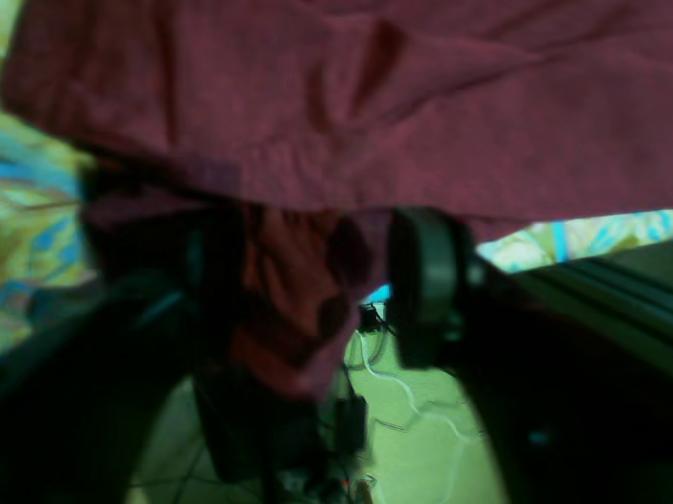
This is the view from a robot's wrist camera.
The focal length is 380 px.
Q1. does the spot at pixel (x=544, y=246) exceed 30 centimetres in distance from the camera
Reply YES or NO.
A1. NO.

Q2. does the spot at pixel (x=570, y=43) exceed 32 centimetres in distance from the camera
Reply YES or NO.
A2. NO.

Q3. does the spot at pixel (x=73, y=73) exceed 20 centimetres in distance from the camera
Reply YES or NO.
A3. NO.

